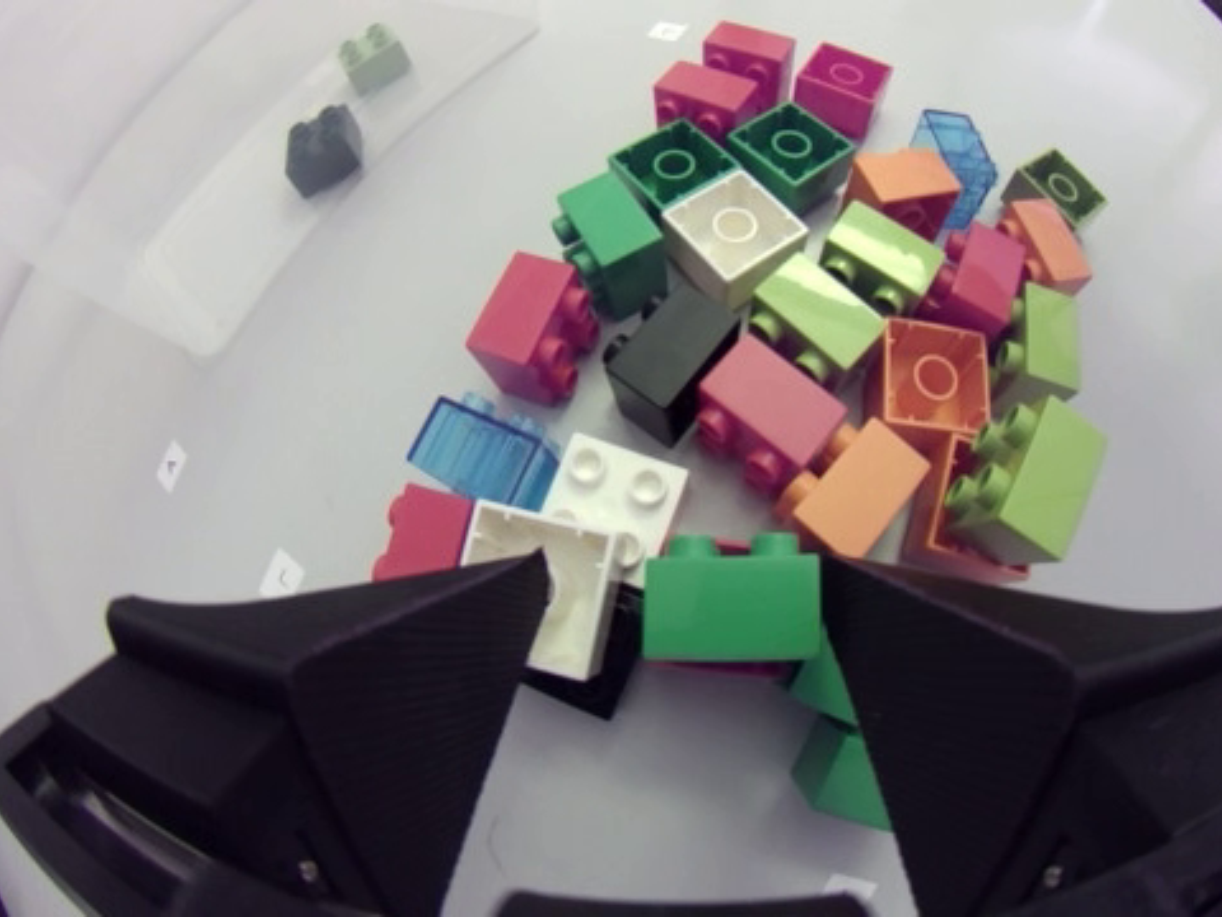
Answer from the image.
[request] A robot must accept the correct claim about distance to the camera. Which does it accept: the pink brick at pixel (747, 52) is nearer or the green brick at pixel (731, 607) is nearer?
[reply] The green brick is nearer
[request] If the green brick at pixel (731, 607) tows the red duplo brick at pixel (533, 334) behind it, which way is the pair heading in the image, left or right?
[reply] Right
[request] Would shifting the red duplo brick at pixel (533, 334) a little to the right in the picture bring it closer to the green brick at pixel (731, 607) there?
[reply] Yes
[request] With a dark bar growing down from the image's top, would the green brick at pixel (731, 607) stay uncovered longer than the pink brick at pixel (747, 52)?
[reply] Yes
